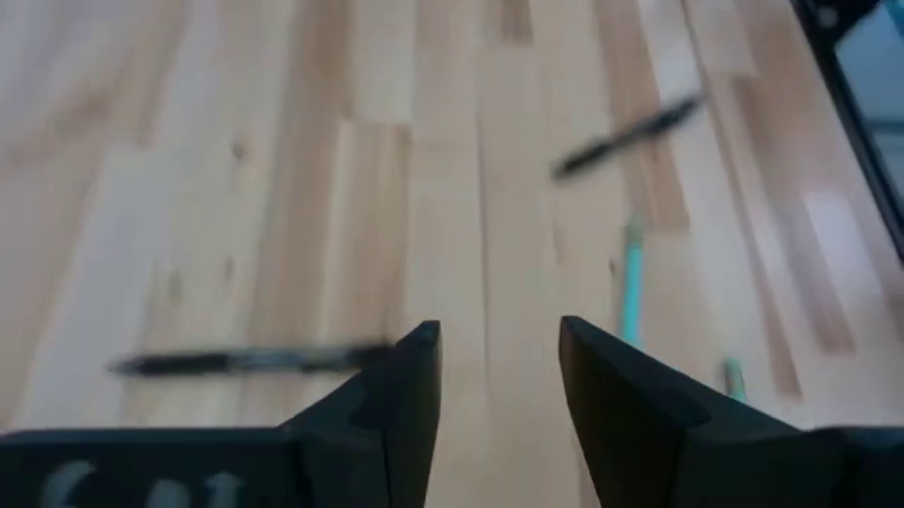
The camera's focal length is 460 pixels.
The black pen seen at column 242, row 361 sits 166 millimetres from the gripper's fingertips.
